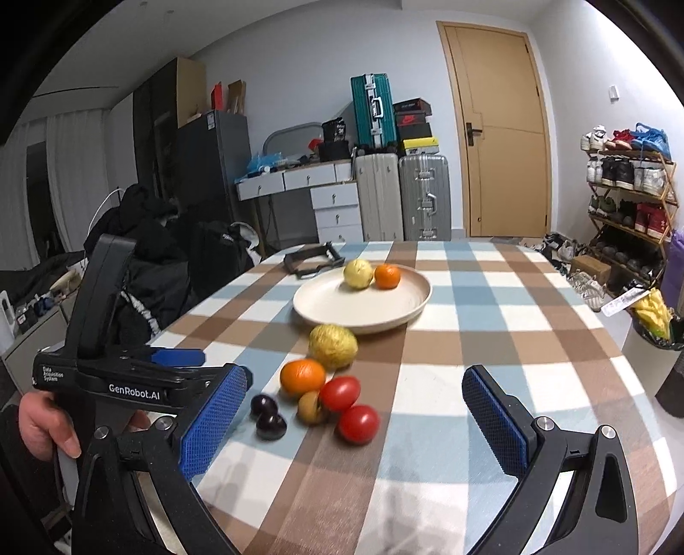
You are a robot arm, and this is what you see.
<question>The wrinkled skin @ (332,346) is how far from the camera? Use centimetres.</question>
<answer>approximately 25.9 cm</answer>
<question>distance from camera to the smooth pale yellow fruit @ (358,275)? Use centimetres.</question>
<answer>approximately 43.0 cm</answer>
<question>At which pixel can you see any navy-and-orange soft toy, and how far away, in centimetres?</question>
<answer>can't see any navy-and-orange soft toy</answer>
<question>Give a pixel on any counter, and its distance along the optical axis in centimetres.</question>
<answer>(492,299), 37.3 cm</answer>
